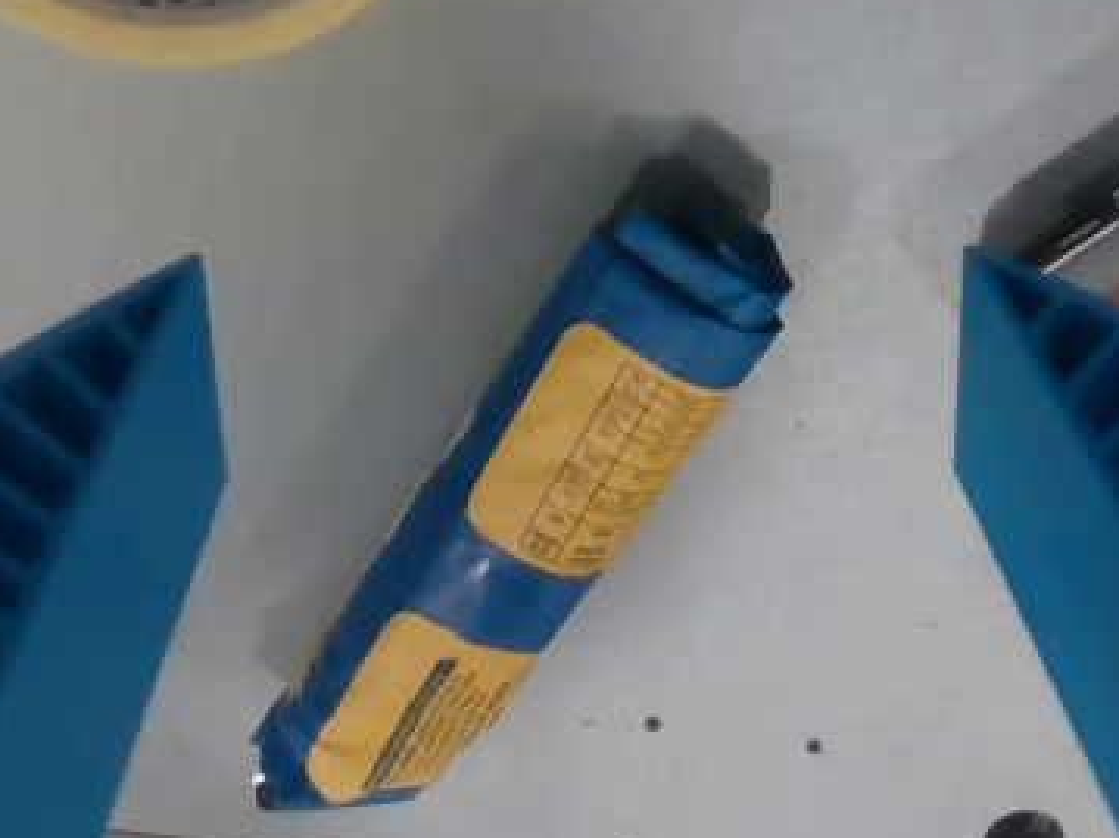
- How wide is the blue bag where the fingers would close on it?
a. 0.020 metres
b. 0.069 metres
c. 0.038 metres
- c.
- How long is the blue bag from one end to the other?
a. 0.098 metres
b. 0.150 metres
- b.
